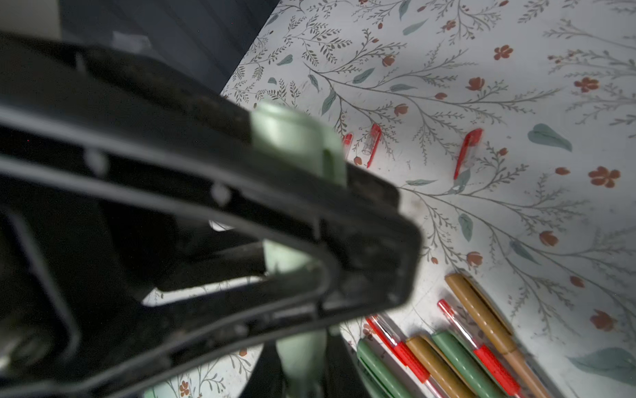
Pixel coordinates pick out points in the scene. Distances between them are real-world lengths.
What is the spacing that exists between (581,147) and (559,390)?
0.173 meters

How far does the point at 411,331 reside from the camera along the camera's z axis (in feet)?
0.680

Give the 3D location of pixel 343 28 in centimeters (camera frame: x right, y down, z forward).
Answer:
(3.7, -24.2, 35.1)

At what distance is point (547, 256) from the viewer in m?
0.188

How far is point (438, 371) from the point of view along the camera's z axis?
7.21 inches

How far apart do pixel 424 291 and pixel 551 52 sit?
0.804ft

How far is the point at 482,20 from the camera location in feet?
0.876

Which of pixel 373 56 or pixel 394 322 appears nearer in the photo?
pixel 394 322

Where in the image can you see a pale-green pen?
(295, 137)

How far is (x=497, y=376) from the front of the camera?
6.70 inches

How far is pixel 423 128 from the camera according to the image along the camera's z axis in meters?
0.258

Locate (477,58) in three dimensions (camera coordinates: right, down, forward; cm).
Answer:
(17.2, -14.1, 25.7)

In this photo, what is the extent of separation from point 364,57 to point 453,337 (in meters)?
0.314

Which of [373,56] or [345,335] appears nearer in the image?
[345,335]

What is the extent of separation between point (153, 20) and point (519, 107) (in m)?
0.522

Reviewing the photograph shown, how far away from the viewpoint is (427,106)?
0.863ft

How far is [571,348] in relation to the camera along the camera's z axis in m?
0.169

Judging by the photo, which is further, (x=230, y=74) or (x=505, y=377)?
(x=230, y=74)
